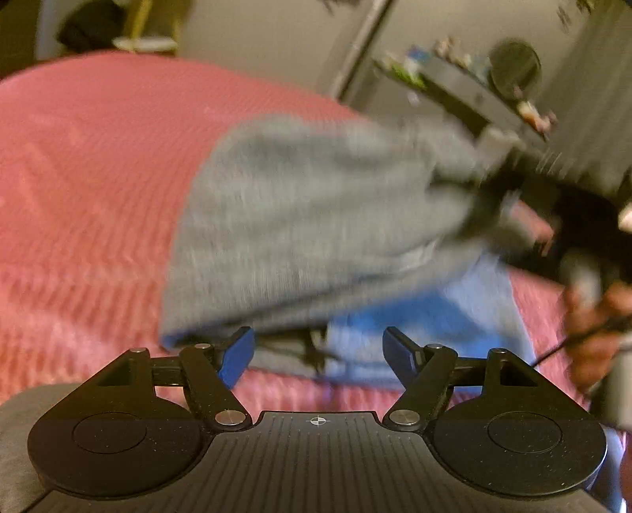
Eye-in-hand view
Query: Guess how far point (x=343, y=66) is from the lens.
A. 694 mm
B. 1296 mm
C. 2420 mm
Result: B.
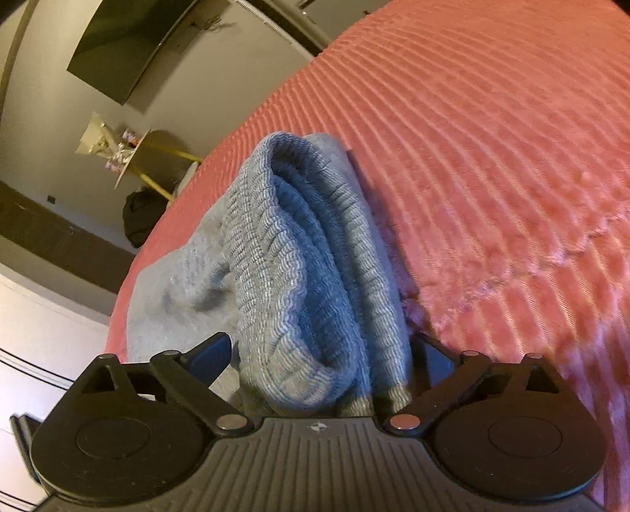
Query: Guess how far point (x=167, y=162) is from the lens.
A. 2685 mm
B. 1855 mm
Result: B.
